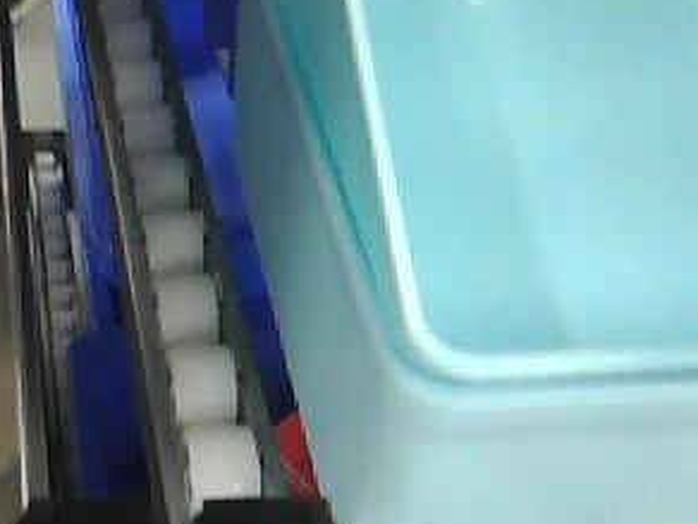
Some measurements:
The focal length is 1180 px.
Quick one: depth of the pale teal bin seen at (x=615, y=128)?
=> 40.4 centimeters
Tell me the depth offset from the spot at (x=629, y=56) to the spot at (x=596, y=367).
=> -14.9 centimeters
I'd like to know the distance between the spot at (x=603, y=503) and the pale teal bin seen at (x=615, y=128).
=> 14.5 centimeters
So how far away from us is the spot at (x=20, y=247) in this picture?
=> 36.1 centimeters
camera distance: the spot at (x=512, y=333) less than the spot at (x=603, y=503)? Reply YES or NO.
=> NO
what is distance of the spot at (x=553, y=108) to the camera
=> 40.7 centimeters
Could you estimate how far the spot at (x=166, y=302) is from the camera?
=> 40.1 centimeters
